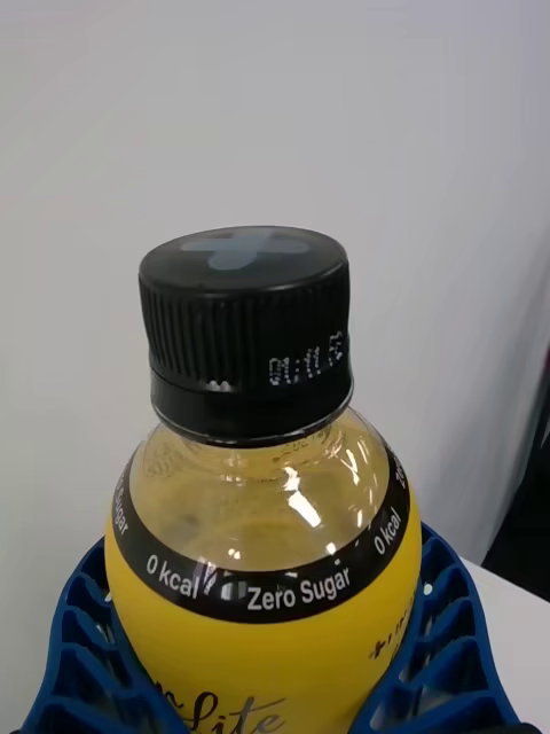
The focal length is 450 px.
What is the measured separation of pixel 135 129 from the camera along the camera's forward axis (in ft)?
0.86

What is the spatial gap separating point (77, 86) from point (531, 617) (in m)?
0.73

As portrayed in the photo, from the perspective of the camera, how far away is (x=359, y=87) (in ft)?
1.18

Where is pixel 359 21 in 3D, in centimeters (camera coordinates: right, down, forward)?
(6.6, -26.9, 34.4)

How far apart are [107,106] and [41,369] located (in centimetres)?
15.2

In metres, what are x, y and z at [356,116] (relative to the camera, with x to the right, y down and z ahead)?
(0.068, -0.206, 0.365)

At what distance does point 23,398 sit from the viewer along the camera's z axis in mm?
253

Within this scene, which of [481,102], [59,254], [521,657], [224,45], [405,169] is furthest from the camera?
[521,657]

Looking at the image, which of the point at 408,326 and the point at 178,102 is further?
the point at 408,326

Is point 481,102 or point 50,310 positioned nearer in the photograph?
point 50,310

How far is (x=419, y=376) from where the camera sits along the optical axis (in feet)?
1.77

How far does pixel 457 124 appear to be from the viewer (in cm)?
45.7

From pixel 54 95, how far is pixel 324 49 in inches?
7.75

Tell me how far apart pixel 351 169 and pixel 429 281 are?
17.8 centimetres

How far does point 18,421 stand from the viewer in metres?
0.26

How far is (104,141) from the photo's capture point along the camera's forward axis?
25.2 centimetres

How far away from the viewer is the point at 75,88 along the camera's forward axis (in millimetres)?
259
